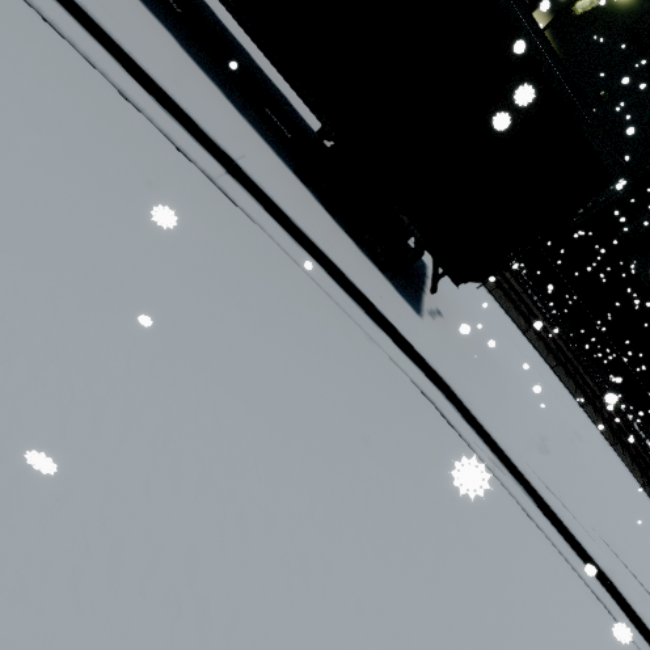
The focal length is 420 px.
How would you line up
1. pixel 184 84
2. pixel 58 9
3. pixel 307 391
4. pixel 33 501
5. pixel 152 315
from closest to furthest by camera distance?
pixel 33 501 → pixel 152 315 → pixel 307 391 → pixel 58 9 → pixel 184 84

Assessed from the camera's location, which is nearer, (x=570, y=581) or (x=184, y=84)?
(x=184, y=84)

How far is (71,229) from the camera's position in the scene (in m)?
3.47

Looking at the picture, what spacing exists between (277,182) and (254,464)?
4.21m

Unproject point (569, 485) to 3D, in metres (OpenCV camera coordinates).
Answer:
(5.03, 3.30, 8.31)

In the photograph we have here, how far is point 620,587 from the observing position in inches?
281

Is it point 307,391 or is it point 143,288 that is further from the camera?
point 307,391

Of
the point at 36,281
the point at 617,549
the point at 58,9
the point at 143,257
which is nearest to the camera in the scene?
the point at 36,281

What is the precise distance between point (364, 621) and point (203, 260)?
11.8 ft

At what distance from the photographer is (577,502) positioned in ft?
26.5

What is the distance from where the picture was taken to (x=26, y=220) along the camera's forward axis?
3.23 metres

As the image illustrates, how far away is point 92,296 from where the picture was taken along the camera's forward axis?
10.7ft

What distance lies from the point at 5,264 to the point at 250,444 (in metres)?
2.15

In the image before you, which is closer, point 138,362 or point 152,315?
point 138,362

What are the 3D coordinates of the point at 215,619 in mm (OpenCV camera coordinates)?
(-664, 1803, 2578)

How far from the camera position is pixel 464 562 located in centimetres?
474

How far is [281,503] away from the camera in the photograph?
3.40 meters

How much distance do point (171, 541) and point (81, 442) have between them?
0.83m

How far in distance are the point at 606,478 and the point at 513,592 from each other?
26.3 ft

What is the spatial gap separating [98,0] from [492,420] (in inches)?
321

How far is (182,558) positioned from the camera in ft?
8.67

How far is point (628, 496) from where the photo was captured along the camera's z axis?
11.9m

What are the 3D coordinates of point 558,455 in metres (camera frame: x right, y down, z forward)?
(5.19, 2.89, 8.98)
